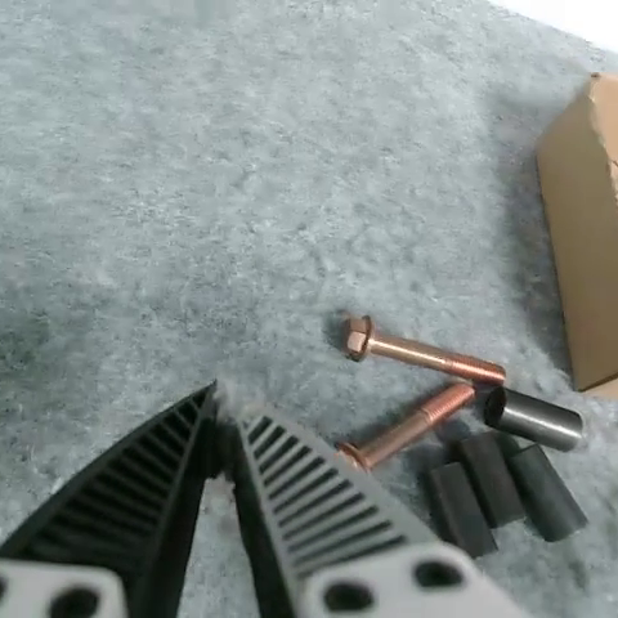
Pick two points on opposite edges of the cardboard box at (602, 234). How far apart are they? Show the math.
True size ≈ 15.8 cm
Endpoints: (602, 75), (602, 394)
Size in pixels = 394 - 75 = 319 px
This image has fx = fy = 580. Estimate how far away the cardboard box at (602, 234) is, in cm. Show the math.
Depth = focal length · true size / size in pixels = 580 · 15.8 / 319 = 28.7 cm
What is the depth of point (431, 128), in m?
0.33
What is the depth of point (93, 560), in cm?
8.0
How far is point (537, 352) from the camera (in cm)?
27.0
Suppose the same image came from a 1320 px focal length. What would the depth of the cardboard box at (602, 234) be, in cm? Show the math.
Depth = focal length · true size / size in pixels = 1320 · 15.8 / 319 = 65.4 cm
